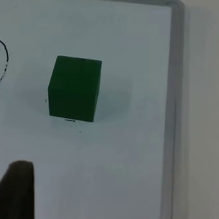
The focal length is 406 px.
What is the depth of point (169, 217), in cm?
36.9
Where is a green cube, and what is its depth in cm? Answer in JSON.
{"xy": [75, 87], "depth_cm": 40.9}
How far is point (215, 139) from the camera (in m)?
0.422
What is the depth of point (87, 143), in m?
0.425
